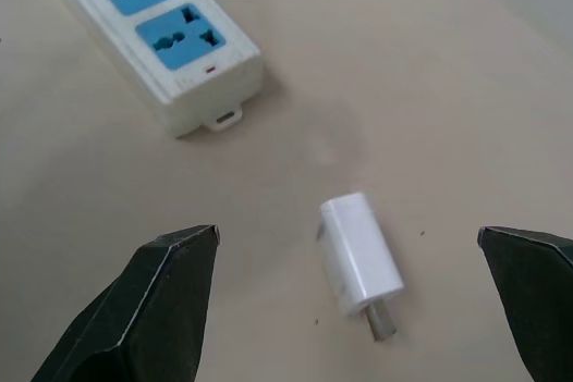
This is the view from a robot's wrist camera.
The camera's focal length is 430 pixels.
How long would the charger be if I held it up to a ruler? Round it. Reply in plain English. around 6 cm
